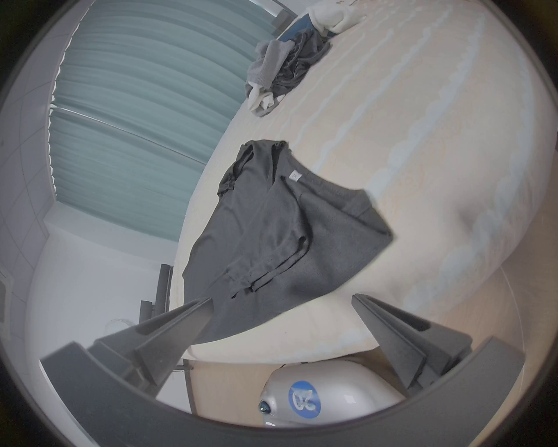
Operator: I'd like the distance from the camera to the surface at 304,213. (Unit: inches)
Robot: 5.5 in
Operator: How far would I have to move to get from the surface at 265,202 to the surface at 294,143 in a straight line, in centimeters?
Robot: 10.3 cm
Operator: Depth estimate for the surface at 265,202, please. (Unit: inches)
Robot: 7.8 in
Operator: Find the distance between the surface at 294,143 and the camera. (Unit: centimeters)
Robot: 21.1 cm
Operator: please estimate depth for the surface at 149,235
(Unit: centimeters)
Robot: 202.4 cm
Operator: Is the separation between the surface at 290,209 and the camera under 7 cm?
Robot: nope
